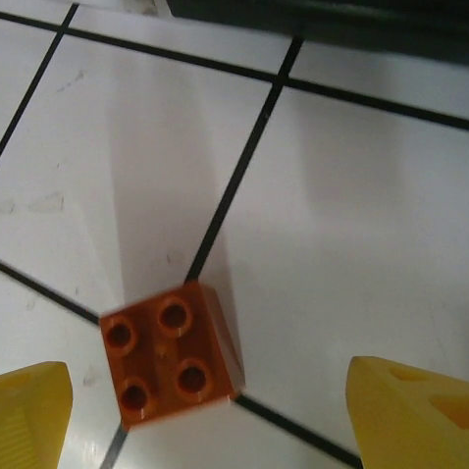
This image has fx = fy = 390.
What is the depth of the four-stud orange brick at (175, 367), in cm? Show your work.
True size ≈ 3.0 cm
Opposite edges: (155, 295), (188, 410)
Apparent size = √((188 - 155)² + (410 - 295)²) = 120 px
Depth = focal length · true size / apparent size = 390 · 3.0 / 120 = 9.8 cm
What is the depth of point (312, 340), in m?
0.111
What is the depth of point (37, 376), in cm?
8.0
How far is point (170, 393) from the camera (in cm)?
9.9
